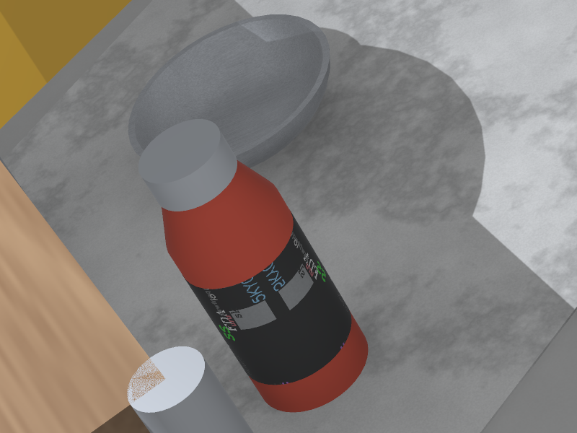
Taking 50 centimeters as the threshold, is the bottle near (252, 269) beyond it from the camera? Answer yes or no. yes
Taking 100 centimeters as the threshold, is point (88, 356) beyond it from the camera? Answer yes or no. no
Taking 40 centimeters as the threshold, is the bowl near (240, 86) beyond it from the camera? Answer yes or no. yes
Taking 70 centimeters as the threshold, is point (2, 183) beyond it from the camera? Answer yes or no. no
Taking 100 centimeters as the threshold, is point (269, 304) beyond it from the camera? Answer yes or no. no
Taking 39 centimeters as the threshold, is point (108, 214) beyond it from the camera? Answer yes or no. yes
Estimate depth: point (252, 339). Its depth is about 77.8 centimeters.
